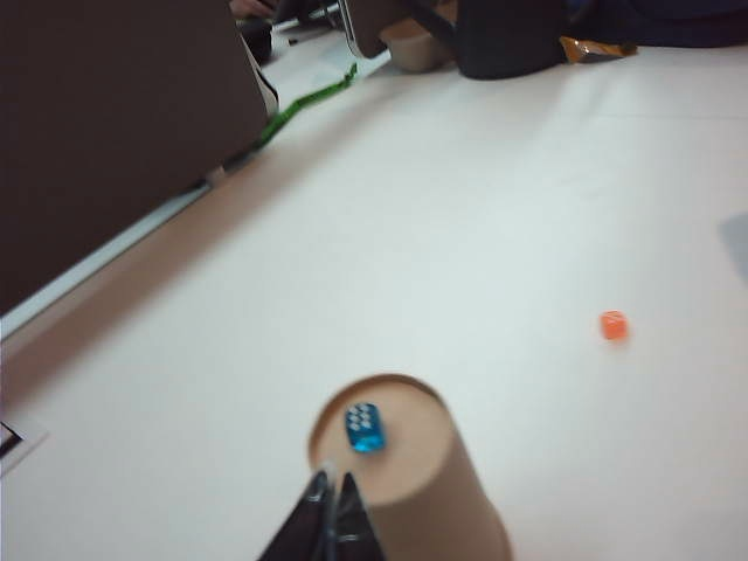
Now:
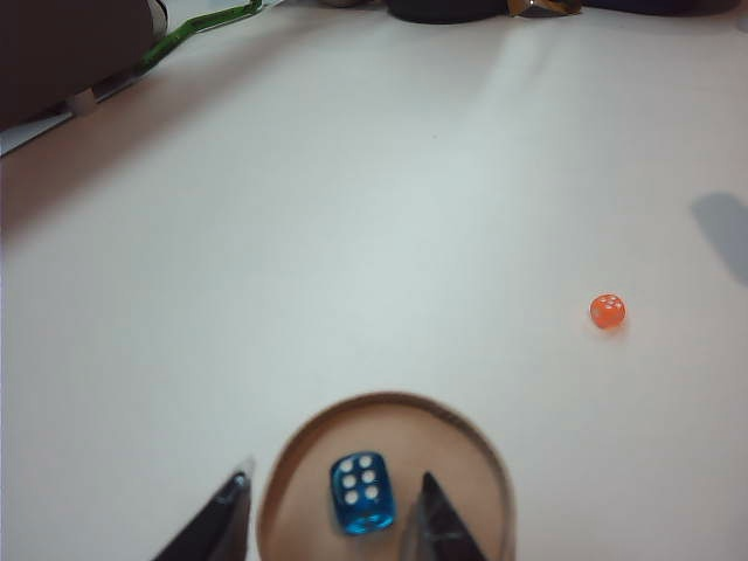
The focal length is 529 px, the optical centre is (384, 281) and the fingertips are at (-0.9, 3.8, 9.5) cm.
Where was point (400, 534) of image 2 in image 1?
[385, 451]
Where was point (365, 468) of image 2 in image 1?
[363, 411]
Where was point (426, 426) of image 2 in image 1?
[412, 395]
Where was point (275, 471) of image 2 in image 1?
[321, 420]
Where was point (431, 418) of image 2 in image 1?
[416, 391]
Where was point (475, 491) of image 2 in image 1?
[433, 429]
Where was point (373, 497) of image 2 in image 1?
[368, 426]
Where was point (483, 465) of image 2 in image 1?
[440, 414]
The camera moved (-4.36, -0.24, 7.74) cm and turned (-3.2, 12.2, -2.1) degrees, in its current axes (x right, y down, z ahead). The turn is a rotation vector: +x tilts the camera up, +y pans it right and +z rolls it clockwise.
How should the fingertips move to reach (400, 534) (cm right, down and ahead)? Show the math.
In image 1: (385, 451)
Lens distortion: small
Corrected for the turn = (385, 451) rotated by (3.2, -12.2, 2.1) degrees = (266, 420)
Parallax in x = 266 - 400 = -134 px
Pixels from centre = 266 - 384 = -118 px
Depth = (focal length * move right - pixels from centre * move ahead) / parallax = (529 * (-4.36) - (-118) * 7.74) / (-134) = (-2306.44 - (-913.32)) / (-134) = -1393.12 / (-134) = 10.4 cm
Right of the camera = (x - centre x) * depth / focal length = (400 - 384) * 10.4 / 529 = 0.3 cm
Down from the camera = (y - centre y) * depth / focal length = (534 - 281) * 10.4 / 529 = 5.0 cm
From the fingertips = (right, down, depth) - fingertips = (0.3, 5.0, 10.4) - (-0.9, 3.8, 9.5) = (1.2, 1.2, 0.9) cm
Would the fingertips close on that exact spot? maybe
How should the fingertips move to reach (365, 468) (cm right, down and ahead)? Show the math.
In image 1: (363, 411)
Lens distortion: small
Corrected for the turn = (363, 411) rotated by (3.2, -12.2, 2.1) degrees = (244, 381)
Parallax in x = 244 - 365 = -121 px
Pixels from centre = 244 - 384 = -140 px
Depth = (focal length * move right - pixels from centre * move ahead) / parallax = (529 * (-4.36) - (-140) * 7.74) / (-121) = (-2306.44 - (-1083.6)) / (-121) = -1222.84 / (-121) = 10.1 cm
Right of the camera = (x - centre x) * depth / focal length = (365 - 384) * 10.1 / 529 = -0.4 cm
Down from the camera = (y - centre y) * depth / focal length = (468 - 281) * 10.1 / 529 = 3.6 cm
From the fingertips = (right, down, depth) - fingertips = (-0.4, 3.6, 10.1) - (-0.9, 3.8, 9.5) = (0.5, -0.2, 0.6) cm
Would the fingertips close on that exact spot? maybe
